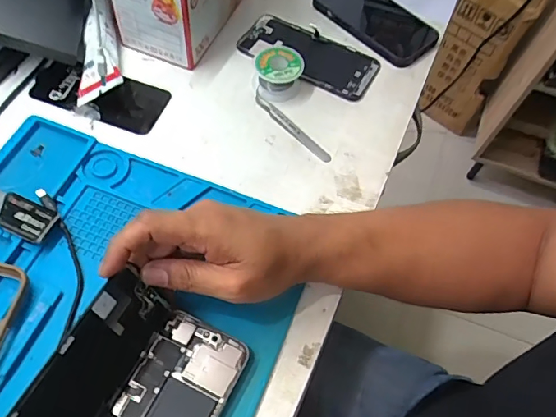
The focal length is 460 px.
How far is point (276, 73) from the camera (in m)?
0.486
